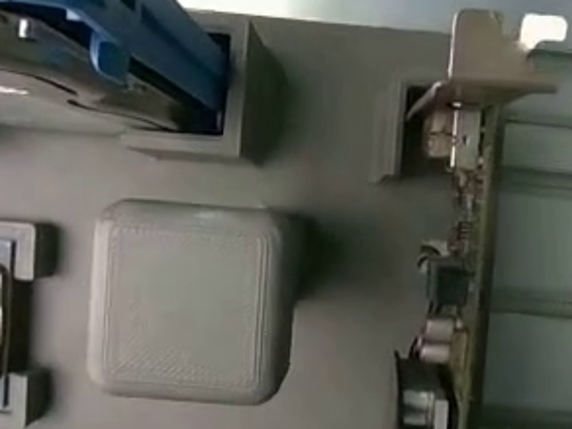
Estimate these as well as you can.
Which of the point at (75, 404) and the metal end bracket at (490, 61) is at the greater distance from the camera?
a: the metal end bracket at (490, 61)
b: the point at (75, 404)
b
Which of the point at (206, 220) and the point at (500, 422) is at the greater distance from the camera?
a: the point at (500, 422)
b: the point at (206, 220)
a
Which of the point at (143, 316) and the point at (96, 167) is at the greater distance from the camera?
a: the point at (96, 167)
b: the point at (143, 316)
a
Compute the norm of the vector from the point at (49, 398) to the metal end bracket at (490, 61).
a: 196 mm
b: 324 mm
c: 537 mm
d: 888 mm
a
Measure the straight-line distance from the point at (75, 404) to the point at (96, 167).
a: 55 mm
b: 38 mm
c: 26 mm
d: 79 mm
d
